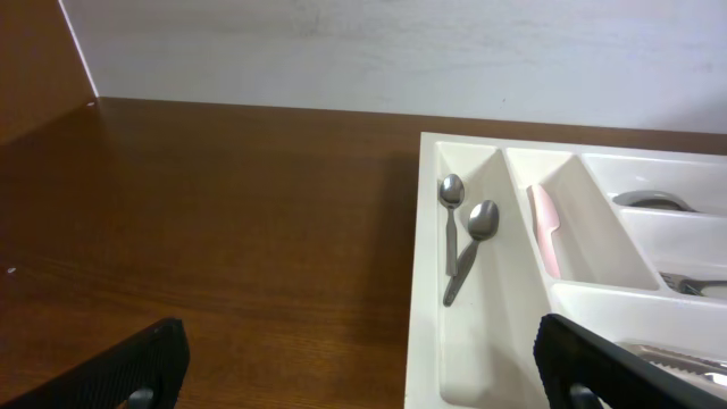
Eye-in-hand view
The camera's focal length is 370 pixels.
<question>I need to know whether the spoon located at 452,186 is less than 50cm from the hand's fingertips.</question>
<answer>yes</answer>
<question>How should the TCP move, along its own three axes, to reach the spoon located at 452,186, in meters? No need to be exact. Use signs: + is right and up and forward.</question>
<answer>(0.10, -0.09, 0.30)</answer>
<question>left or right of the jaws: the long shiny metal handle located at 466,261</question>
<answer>right</answer>
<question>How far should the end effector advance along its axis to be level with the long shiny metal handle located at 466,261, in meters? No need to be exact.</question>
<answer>0.21</answer>
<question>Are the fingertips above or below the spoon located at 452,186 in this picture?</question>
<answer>below</answer>
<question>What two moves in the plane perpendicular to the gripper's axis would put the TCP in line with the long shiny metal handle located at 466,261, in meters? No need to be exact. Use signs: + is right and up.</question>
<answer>(0.09, -0.12)</answer>
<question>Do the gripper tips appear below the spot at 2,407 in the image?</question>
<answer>no</answer>
